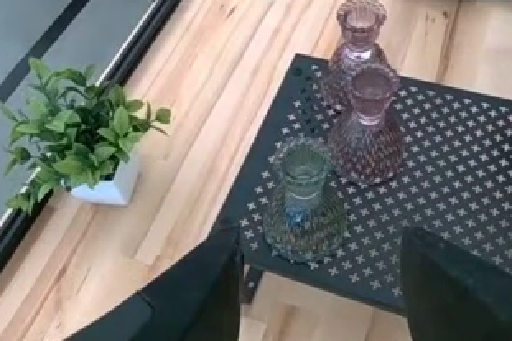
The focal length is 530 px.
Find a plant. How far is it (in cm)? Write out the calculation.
Location: (79, 126)
Edges: (28, 213), (101, 84)
Size in the image = sqrt((101 - 28)^2 + (213 - 84)^2) = 148 px
Actual size: about 14.6 cm
Depth = focal length * actual size / size in the image = 530 * 14.6 / 148 = 52.3 cm
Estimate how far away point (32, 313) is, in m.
0.543
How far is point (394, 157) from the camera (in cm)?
43.7
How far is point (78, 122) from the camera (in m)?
0.502
